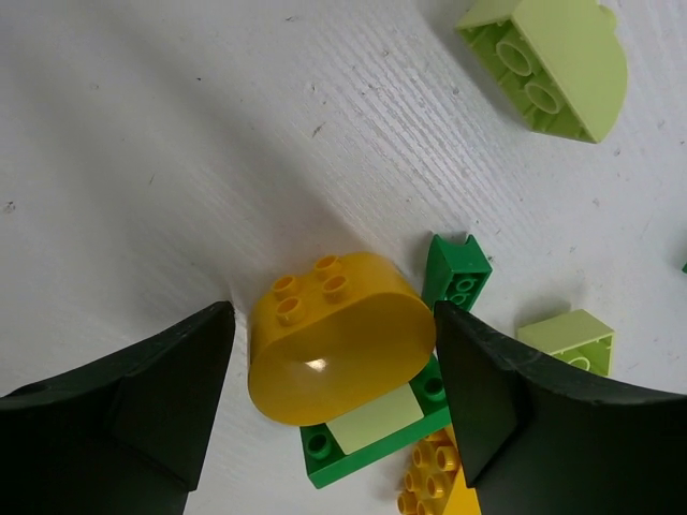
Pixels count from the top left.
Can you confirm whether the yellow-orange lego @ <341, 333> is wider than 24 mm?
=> Yes.
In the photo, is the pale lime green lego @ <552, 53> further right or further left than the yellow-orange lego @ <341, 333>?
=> right
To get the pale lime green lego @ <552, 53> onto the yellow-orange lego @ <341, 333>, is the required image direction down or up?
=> down
